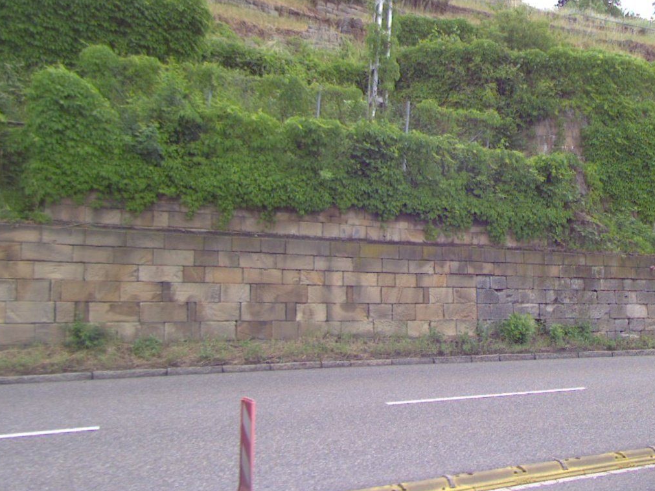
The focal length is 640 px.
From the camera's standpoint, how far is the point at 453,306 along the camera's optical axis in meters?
12.2

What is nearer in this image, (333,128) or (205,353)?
(205,353)

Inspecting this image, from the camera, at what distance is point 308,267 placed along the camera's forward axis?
450 inches

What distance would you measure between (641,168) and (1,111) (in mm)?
14092

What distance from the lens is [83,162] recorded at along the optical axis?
34.9 ft

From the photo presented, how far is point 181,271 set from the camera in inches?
423

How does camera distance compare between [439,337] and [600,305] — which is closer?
[439,337]

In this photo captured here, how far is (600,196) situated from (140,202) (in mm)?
11067

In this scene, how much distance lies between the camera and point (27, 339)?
994 cm

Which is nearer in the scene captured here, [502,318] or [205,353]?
[205,353]

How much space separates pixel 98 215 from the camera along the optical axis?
35.5ft

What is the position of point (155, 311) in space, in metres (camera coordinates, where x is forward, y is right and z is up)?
(10.54, -2.60, -1.00)

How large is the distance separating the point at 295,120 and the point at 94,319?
447cm

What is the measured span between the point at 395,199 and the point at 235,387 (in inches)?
208

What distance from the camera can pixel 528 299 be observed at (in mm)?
12735

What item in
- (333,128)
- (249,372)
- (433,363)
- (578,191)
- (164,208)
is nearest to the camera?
(249,372)

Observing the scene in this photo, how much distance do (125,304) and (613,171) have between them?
39.3 ft

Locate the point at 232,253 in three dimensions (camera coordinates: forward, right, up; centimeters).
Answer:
(1103, -152, -14)

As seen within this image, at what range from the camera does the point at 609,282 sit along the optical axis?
1343 cm

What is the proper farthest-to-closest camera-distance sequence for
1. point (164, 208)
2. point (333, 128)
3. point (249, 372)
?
1. point (333, 128)
2. point (164, 208)
3. point (249, 372)

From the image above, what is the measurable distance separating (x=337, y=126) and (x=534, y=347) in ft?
18.0

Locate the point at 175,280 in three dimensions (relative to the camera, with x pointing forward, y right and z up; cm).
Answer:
(1072, -234, -54)

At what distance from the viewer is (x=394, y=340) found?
11369 mm
